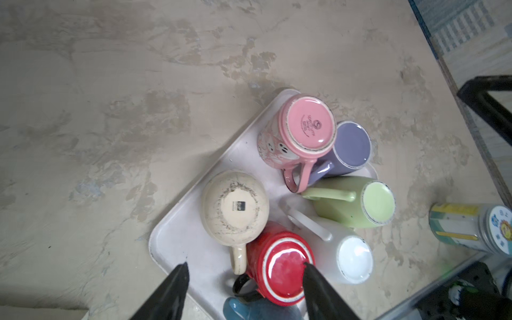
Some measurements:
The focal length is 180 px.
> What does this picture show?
A wrist or hand-held gripper camera looks down at a light tray crowded with mugs of various colours on a worn, pale surface, with a can off to the right.
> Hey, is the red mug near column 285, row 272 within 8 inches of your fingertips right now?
yes
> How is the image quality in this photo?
It is somewhat soft and grainy, with dim, muted lighting, but the main objects are still recognisable.
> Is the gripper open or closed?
It is open, with a clear gap between its two dark fingers.
